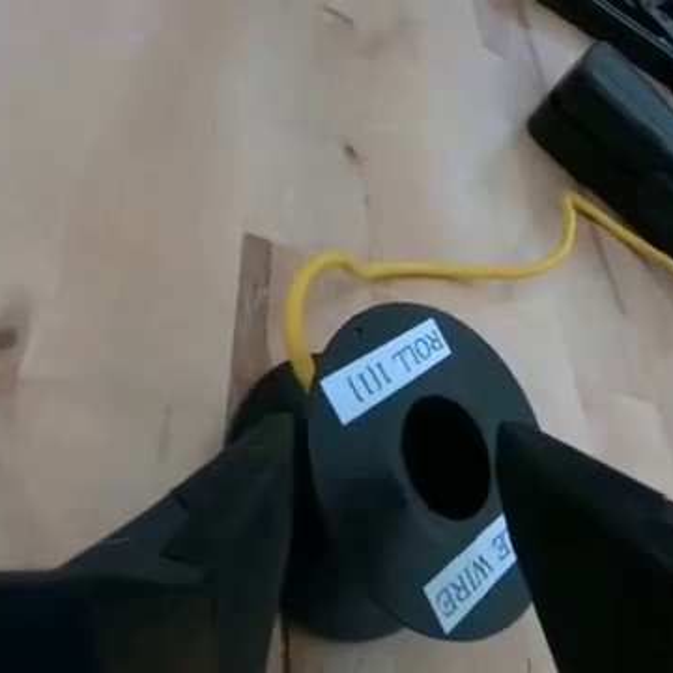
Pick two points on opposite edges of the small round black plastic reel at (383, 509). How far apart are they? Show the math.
Physical size ≈ 7.1 cm
Opposite edges: (383, 305), (383, 634)
Size in pixels = 634 − 305 = 329 px
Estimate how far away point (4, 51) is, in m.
0.17
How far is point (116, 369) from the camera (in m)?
0.14
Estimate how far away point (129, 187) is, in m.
0.17
